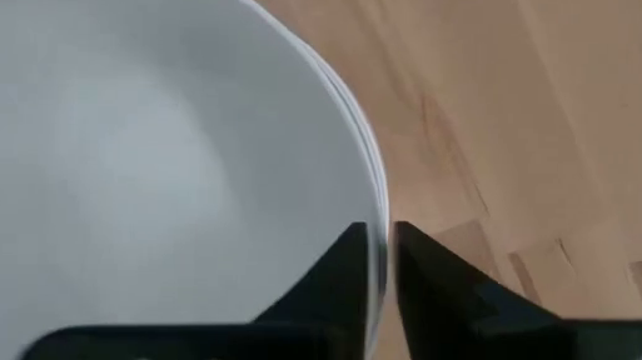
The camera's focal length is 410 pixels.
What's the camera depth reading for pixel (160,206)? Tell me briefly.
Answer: From where the picture was taken, pixel (160,206) is about 12.8cm away.
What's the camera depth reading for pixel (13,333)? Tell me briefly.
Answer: From where the picture was taken, pixel (13,333) is about 12.3cm away.
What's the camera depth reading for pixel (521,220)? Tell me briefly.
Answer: From where the picture was taken, pixel (521,220) is about 18.6cm away.
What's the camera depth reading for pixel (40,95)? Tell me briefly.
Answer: From where the picture was taken, pixel (40,95) is about 11.7cm away.
